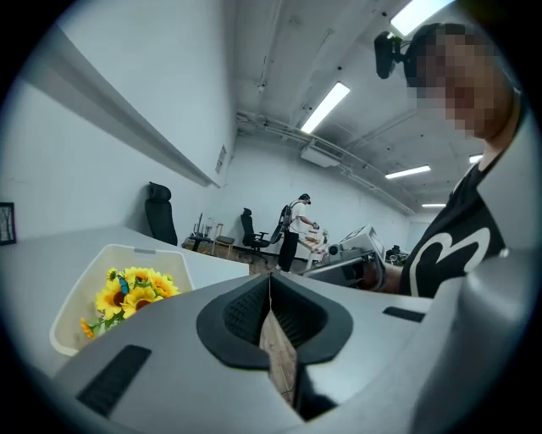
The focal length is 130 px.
### Not the pixel distance, the real one: how far is point (208, 161) from the person at (291, 228)? Roughly is fine.
around 1.8 meters

### Not the pixel distance, the real one: how far is point (240, 125) from point (174, 133)? Roughly is fine.
around 2.3 meters

### Not the pixel distance, the real one: how far is point (328, 201) from point (364, 279)? Roughly is fine.
around 3.8 meters

### Not the pixel distance, the real one: how far is point (299, 262) from point (350, 186)? Roughly is fine.
around 2.9 meters

### Which one is more distant from the lens: the person at (291, 228) or point (364, 279)?
the person at (291, 228)

### How far from the camera would you say point (174, 133) is? Roughly is fine.
around 0.8 meters

### Which has the larger depth value, point (328, 201) or point (240, 125)?
point (328, 201)

### Give the depth of point (350, 186) relative to the camera. Roughly is fine.
around 3.7 meters

